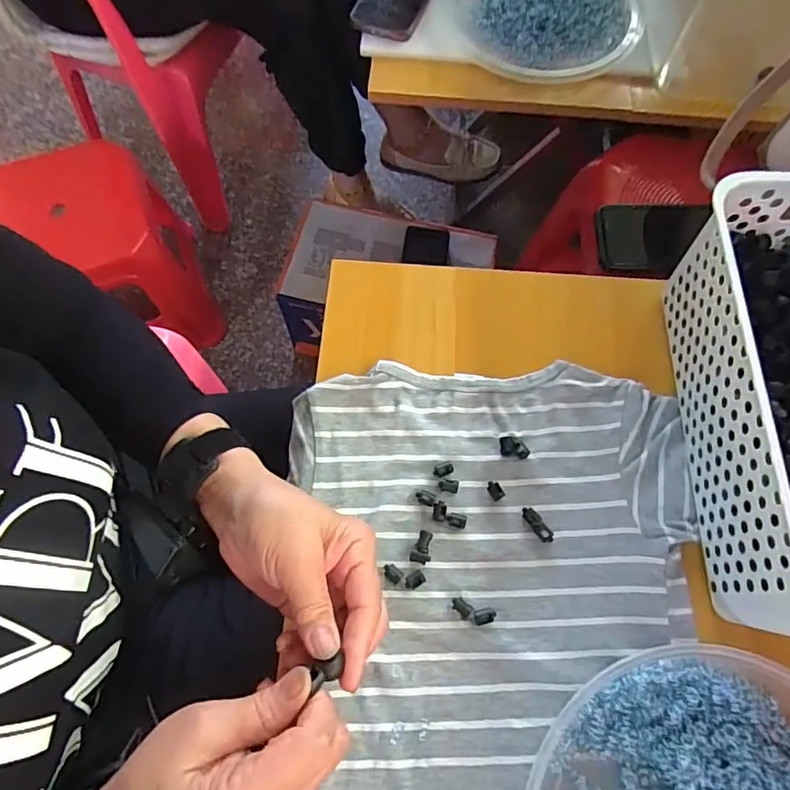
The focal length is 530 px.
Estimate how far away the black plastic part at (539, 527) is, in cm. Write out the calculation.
Edges: (523, 507), (551, 542)
Physical span ~ 3.2 cm
Span in the image = sqrt((551 - 523)**2 + (542 - 507)**2) = 45 px
Depth = focal length * physical span / span in the image = 530 * 3.2 / 45 = 37.7 cm
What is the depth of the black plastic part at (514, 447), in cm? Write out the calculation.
Edges: (499, 451), (529, 451)
Physical span ~ 2.3 cm
Span in the image = 529 - 499 = 30 px
Depth = focal length * physical span / span in the image = 530 * 2.3 / 30 = 40.6 cm
